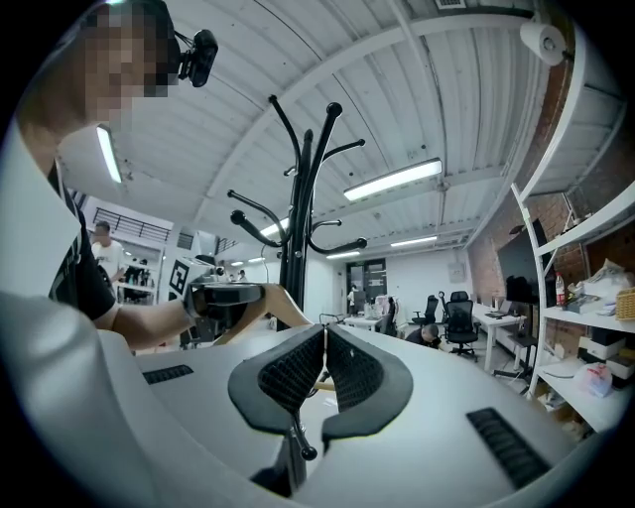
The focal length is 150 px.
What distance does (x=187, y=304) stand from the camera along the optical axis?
0.18 metres

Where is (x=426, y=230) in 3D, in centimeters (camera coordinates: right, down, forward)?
(277.7, -59.4, 355.1)

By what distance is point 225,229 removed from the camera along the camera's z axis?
3659 millimetres

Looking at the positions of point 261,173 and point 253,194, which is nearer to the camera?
point 261,173

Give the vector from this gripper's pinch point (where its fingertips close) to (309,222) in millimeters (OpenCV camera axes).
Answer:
(-22, -114, 191)

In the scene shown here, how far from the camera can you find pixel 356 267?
4.70m

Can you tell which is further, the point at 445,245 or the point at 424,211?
the point at 445,245

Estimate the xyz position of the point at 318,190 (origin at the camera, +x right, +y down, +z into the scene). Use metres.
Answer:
(-0.071, -1.056, 2.401)

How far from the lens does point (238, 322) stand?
0.779 feet

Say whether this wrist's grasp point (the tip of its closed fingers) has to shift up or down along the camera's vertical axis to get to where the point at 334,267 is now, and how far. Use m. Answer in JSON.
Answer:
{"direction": "down", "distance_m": 0.427}

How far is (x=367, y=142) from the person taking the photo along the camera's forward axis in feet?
4.84

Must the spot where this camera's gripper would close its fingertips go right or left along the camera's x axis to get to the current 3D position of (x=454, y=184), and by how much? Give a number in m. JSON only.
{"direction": "right", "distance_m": 1.976}

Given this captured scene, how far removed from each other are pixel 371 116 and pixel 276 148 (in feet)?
3.78

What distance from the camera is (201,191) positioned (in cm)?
226.5

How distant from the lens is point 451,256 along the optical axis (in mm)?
3798

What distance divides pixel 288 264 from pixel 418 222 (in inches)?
158.42

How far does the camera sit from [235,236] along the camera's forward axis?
12.827 ft

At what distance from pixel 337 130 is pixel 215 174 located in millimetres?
1931

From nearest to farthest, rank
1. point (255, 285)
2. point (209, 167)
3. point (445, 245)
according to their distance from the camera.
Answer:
point (255, 285) → point (209, 167) → point (445, 245)

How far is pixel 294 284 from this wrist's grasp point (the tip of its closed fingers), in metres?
0.17

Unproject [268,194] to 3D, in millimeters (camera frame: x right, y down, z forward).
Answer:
(-990, -1044, 2509)

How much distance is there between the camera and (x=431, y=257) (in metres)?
4.10

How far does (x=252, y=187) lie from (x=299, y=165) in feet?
7.92

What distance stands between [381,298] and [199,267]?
3668 mm

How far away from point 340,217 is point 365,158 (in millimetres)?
1326

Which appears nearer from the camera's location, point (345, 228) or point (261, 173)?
point (261, 173)

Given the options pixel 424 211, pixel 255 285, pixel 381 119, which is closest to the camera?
pixel 255 285
